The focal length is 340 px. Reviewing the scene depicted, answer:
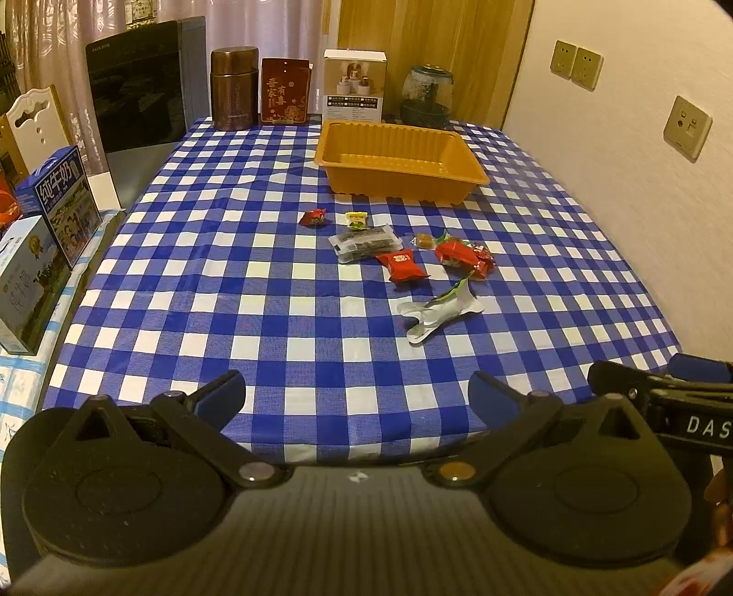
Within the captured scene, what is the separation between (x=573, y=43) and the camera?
518 mm

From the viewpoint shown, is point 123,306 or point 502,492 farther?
point 123,306

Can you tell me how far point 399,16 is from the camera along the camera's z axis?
24.99 inches

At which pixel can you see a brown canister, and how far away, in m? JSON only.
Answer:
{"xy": [234, 87], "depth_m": 0.625}

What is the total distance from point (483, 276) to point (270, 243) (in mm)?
276

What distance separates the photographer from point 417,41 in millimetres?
690

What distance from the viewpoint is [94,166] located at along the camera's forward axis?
5.044ft

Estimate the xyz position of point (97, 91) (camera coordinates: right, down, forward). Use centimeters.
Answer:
(-78.1, -59.5, 66.5)

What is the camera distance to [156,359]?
0.297m

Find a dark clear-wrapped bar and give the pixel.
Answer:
(365,243)

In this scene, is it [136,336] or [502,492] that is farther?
[136,336]

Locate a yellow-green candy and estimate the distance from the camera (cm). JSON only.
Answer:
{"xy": [356, 219], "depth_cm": 48.0}

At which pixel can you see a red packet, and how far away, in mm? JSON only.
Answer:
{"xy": [403, 267], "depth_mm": 395}

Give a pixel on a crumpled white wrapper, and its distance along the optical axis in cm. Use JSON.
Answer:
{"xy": [440, 312], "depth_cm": 35.8}

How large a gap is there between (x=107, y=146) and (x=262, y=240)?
2.836 ft

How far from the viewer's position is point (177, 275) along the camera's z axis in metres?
0.379

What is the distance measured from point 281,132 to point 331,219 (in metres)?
0.354

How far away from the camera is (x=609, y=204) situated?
1.775 ft

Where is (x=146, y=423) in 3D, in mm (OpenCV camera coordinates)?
(-57, 36, 75)

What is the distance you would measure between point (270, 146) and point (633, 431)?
0.719 m

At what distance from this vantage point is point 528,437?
68 millimetres

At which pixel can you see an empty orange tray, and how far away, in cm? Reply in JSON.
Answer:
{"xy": [463, 186], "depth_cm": 50.8}

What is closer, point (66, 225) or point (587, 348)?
point (587, 348)
